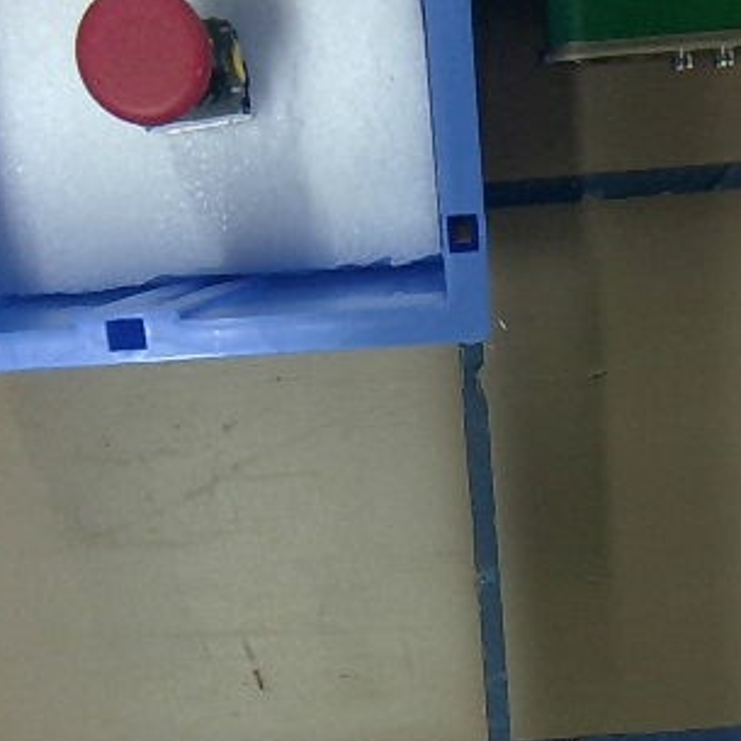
1. How wide should I open the fingers to get around the red button @ 144,49? Round it.
~4 cm
2. the red button @ 144,49 vs the white foam @ 100,202, which is further away
The white foam
